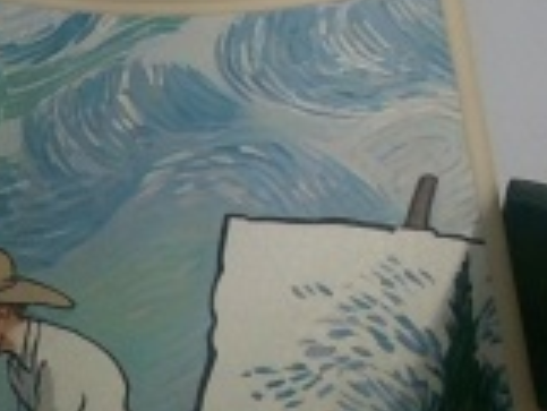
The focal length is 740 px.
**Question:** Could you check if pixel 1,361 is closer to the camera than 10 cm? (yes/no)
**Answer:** yes

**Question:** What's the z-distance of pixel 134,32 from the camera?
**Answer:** 9.2 cm

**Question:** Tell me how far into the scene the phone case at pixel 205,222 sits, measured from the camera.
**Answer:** 8.6 cm

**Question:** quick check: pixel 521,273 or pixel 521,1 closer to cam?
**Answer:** pixel 521,273

